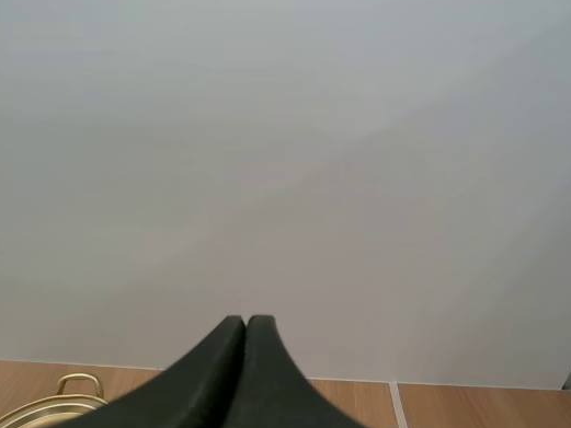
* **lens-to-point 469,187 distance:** 18.7 inches
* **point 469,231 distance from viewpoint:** 19.7 inches
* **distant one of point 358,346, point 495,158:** point 358,346
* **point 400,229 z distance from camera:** 19.8 inches
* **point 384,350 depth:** 23.5 inches
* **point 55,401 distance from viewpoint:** 19.2 inches
